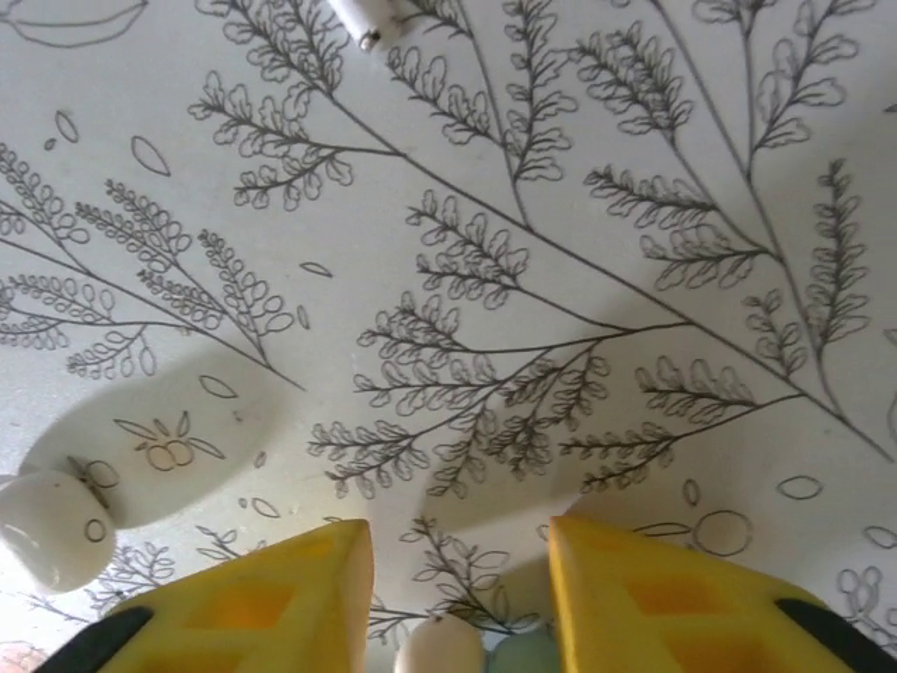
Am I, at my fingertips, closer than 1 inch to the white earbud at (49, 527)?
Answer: No.
